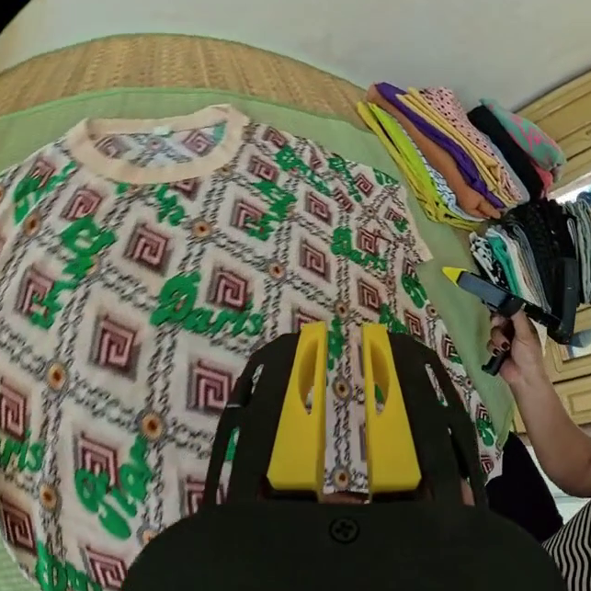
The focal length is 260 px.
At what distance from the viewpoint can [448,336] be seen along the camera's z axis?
1.177 feet

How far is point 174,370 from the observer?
0.618 ft

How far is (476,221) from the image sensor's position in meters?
0.601

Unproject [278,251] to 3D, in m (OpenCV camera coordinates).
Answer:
(-0.018, -0.047, 0.279)

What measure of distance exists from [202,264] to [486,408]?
1.640 ft

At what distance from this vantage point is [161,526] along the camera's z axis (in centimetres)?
12.9

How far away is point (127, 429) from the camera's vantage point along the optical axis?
0.153 m

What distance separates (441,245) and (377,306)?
0.293 m

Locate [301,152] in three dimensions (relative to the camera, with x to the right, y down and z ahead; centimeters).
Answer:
(0.2, -22.1, 37.5)

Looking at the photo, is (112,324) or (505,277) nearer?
(112,324)

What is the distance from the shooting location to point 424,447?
0.192ft

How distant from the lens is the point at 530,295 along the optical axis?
1.653 ft

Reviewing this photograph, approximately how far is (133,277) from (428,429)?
0.230m

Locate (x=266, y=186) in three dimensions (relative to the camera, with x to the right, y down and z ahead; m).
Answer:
(-0.039, -0.134, 0.310)

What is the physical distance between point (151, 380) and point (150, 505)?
0.094 m

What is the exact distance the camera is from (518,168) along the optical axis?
0.652 meters

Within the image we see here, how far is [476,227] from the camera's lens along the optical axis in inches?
24.98

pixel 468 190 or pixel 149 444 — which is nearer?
pixel 149 444

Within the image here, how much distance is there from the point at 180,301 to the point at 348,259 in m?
0.209

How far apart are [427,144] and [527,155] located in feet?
1.825

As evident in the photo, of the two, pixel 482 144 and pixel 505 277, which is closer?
pixel 482 144

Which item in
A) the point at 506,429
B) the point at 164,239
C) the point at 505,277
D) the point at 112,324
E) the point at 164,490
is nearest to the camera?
the point at 164,490

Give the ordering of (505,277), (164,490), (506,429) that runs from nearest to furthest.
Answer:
1. (164,490)
2. (506,429)
3. (505,277)
